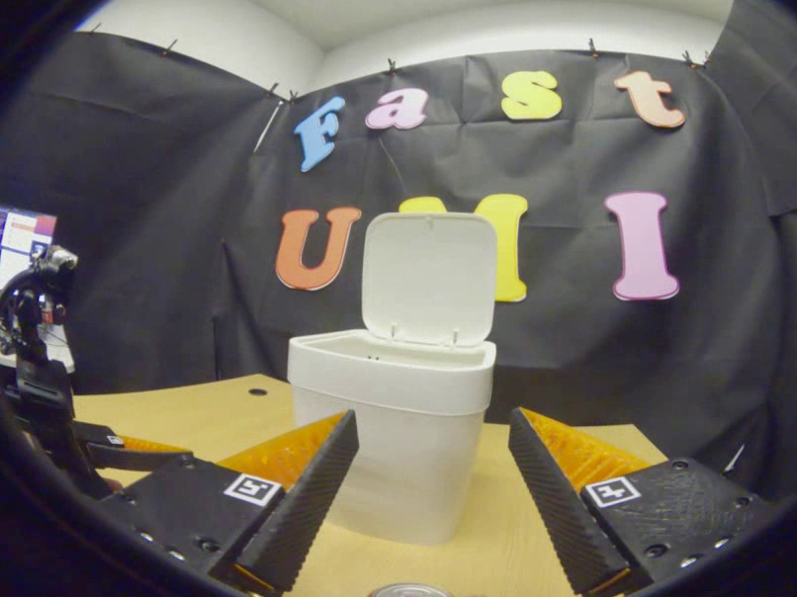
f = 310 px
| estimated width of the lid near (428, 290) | 191 mm |
